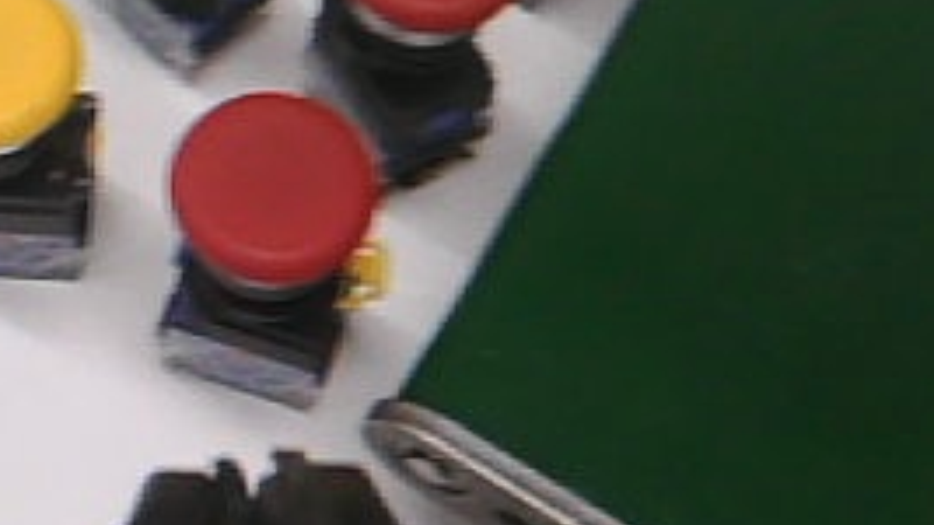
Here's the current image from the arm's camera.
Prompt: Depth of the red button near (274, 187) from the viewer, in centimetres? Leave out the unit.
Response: 30.7

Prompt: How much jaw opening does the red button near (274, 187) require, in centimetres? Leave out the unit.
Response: 3.6

